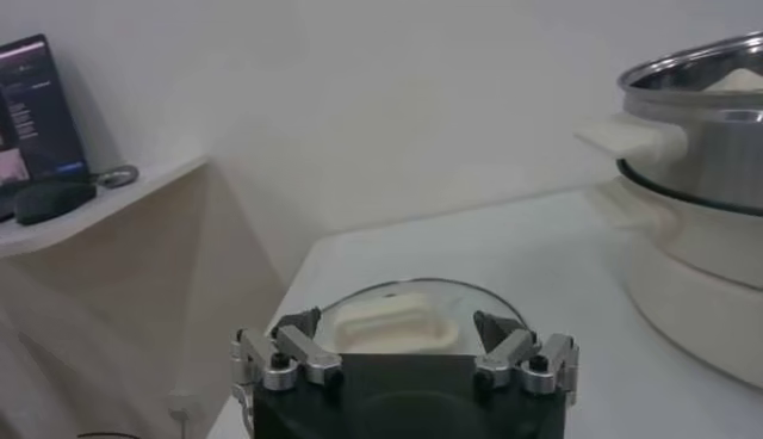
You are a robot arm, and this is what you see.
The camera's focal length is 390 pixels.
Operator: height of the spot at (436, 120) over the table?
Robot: 6.3in
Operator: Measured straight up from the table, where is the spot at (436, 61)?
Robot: 9.9in
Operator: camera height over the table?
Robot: 11.8in
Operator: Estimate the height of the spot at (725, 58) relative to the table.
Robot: 7.9in
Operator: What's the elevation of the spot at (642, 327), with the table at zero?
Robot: 0.0in
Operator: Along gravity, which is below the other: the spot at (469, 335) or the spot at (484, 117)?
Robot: the spot at (469, 335)
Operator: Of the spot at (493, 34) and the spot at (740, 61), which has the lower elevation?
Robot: the spot at (740, 61)
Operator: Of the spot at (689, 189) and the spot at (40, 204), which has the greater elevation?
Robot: the spot at (40, 204)
